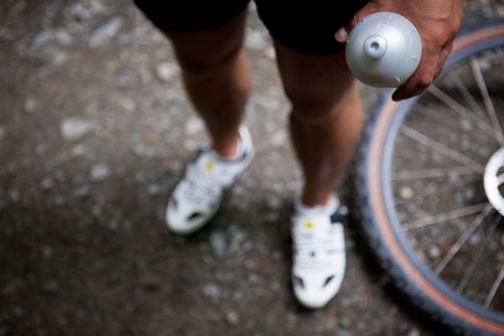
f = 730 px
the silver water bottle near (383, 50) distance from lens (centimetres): 75
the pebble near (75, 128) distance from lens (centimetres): 140
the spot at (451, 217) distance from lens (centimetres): 127
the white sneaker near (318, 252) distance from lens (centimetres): 120
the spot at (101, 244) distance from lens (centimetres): 129
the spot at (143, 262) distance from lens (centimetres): 128
